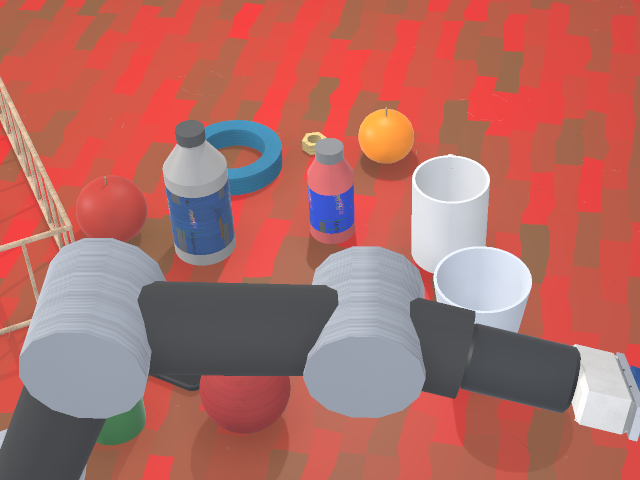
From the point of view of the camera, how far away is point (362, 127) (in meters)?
1.417

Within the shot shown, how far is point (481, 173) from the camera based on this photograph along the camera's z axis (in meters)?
1.270

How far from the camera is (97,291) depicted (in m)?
0.777

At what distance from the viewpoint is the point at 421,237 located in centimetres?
127.5

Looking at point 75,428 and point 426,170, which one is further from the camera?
point 426,170

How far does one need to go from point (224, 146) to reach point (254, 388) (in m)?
0.457

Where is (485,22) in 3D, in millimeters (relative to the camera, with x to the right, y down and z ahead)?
(224, -294, 1664)

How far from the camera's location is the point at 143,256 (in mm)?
819

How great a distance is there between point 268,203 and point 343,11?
422 millimetres

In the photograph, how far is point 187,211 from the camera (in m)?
1.270

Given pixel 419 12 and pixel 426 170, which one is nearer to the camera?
pixel 426 170

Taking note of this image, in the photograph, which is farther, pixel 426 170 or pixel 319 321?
pixel 426 170

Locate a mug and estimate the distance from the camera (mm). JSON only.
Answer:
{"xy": [447, 218], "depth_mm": 1239}

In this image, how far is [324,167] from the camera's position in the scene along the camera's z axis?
4.197 feet

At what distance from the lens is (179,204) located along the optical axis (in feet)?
4.159

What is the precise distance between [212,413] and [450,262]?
266 millimetres

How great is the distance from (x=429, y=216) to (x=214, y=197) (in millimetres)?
221

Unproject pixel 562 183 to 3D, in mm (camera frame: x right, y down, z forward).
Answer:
(276, -64, 1398)
